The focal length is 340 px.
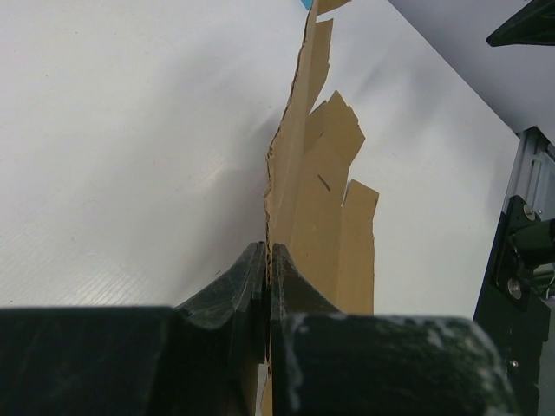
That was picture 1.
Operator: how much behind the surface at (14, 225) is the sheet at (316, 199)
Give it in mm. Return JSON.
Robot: {"result_mm": 110}
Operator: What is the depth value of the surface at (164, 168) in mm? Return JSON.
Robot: {"result_mm": 327}
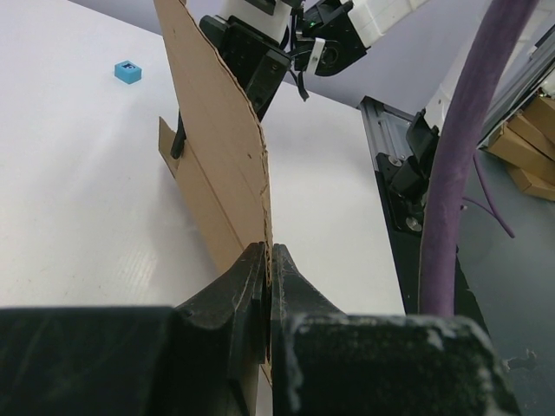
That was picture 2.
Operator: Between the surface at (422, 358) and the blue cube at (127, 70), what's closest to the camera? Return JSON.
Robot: {"result": "surface at (422, 358)"}
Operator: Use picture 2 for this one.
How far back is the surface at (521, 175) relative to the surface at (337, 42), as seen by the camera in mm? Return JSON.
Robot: {"result_mm": 446}
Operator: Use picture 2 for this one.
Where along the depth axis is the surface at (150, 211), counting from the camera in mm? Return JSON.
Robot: {"result_mm": 399}
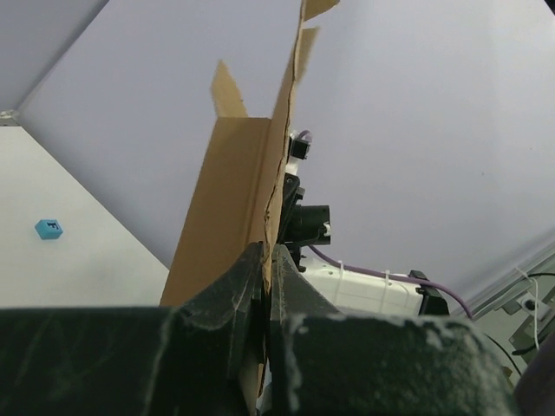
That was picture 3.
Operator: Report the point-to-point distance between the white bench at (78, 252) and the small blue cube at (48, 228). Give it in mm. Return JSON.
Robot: {"result_mm": 65}
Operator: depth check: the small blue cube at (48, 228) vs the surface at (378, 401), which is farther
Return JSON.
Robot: {"result": "small blue cube at (48, 228)"}
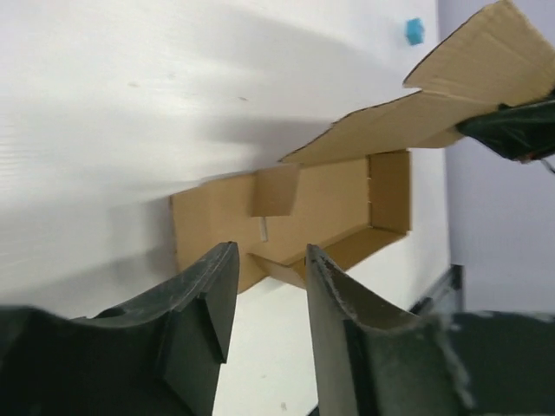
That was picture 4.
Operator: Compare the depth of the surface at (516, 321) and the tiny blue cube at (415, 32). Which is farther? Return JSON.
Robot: {"result": "tiny blue cube at (415, 32)"}
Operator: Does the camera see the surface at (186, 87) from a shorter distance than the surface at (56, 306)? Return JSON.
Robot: {"result": false}
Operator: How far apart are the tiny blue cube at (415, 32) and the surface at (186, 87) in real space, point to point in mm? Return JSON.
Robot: {"result_mm": 473}
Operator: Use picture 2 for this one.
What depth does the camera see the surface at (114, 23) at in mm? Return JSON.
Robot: {"result_mm": 634}
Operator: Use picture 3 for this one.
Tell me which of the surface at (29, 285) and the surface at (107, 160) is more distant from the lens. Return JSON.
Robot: {"result": "surface at (107, 160)"}
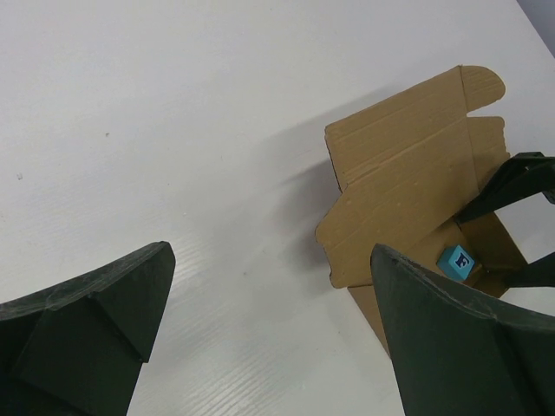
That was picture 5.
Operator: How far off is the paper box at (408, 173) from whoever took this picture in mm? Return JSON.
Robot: {"result_mm": 307}
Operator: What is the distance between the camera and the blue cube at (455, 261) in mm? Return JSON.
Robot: {"result_mm": 374}
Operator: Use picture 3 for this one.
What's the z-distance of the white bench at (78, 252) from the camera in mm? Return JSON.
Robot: {"result_mm": 606}
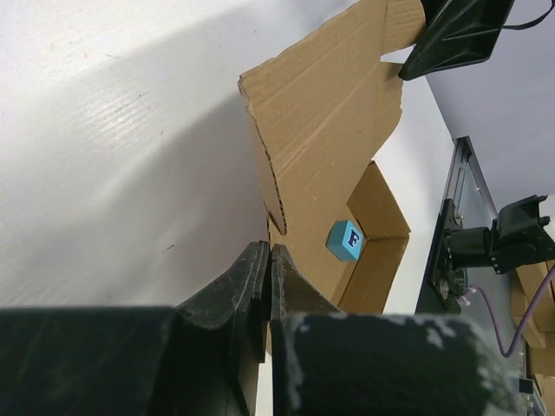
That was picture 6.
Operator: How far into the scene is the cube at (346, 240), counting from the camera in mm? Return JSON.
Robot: {"result_mm": 317}
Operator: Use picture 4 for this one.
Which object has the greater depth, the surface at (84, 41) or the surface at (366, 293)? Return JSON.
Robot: {"result": "surface at (84, 41)"}
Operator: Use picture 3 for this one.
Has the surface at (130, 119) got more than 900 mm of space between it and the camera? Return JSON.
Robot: {"result": false}
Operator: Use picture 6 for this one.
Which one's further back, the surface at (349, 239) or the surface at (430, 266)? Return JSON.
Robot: {"result": "surface at (430, 266)"}
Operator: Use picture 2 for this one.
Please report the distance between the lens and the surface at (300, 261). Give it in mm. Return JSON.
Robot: {"result_mm": 433}
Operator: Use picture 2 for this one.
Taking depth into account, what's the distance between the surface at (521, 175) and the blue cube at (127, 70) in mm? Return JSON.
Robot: {"result_mm": 879}
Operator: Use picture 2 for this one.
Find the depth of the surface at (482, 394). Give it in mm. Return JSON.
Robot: {"result_mm": 30}
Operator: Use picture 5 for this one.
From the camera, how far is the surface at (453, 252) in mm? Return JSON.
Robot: {"result_mm": 378}
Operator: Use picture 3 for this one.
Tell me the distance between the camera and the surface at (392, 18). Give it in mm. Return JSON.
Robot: {"result_mm": 653}
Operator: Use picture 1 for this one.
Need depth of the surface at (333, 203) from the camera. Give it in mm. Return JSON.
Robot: {"result_mm": 385}
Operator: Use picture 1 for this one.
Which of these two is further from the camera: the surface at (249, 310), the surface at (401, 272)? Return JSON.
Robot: {"result": "surface at (401, 272)"}
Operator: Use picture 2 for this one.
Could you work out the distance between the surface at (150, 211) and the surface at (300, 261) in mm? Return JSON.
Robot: {"result_mm": 192}
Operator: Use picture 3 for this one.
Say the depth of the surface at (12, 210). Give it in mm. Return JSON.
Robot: {"result_mm": 559}
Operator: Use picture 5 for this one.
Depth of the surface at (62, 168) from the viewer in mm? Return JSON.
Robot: {"result_mm": 285}
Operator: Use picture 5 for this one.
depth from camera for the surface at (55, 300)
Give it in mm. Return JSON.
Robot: {"result_mm": 82}
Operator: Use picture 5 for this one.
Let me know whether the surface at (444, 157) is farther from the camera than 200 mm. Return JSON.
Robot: {"result": true}
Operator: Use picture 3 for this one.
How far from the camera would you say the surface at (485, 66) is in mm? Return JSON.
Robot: {"result_mm": 661}
